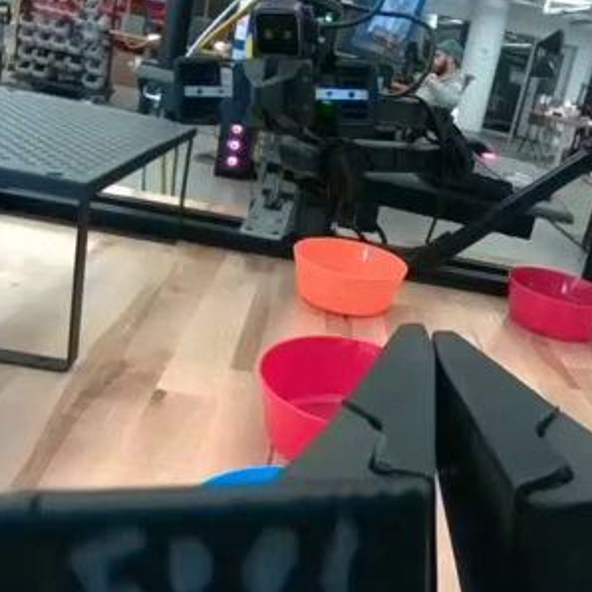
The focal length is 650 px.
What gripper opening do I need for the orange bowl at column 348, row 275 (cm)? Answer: Just about 10.2 centimetres.
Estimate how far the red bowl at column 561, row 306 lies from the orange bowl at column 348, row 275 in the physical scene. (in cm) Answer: 22.6 centimetres
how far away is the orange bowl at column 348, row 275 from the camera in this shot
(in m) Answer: Estimated at 0.594 metres.
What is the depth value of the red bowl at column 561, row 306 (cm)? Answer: About 65.6 centimetres.
